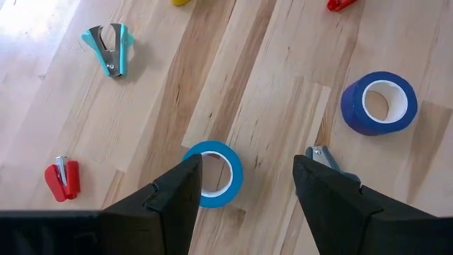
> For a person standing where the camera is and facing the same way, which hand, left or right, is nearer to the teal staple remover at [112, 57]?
left
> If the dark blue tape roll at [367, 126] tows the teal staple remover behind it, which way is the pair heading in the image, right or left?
right
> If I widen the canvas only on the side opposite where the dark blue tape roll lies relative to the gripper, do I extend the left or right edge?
left
